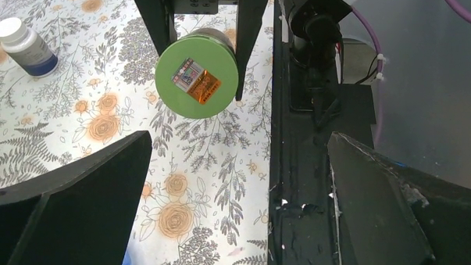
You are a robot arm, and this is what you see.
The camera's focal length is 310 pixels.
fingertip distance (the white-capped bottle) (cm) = 43.4
